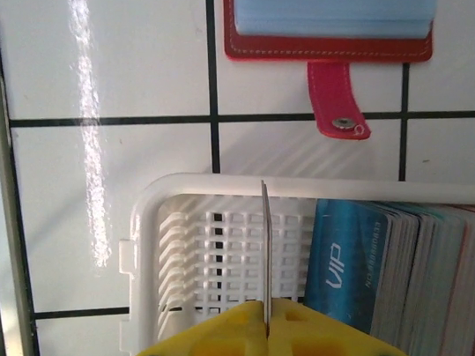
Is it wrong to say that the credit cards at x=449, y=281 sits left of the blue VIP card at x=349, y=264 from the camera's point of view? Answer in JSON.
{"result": "yes"}
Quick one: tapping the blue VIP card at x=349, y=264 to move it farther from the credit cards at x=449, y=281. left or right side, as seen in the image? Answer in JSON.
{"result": "right"}
